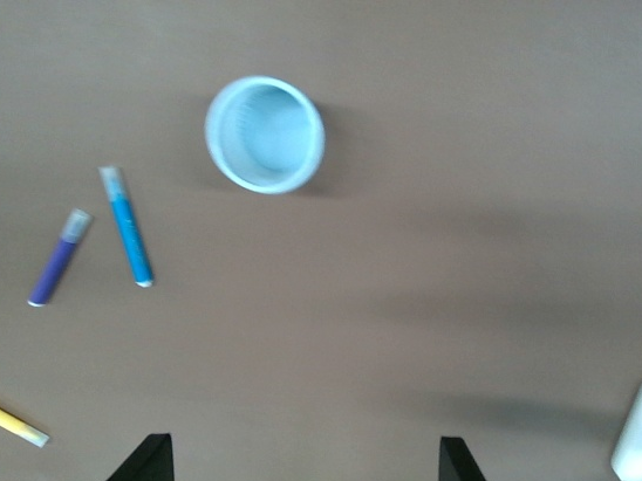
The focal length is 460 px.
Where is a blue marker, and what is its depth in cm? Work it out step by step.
Position in the image: (110, 174)
Opposite edges: (108, 166), (146, 285)
Span in pixels = sqrt((146 - 108)^2 + (285 - 166)^2) = 125 px
Actual span ≈ 13.3 cm
Distance from the camera = focal length * actual span / span in pixels = 460 * 13.3 / 125 = 48.9 cm
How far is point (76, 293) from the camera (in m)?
0.524
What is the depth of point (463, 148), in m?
0.463
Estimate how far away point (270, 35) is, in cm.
42.5
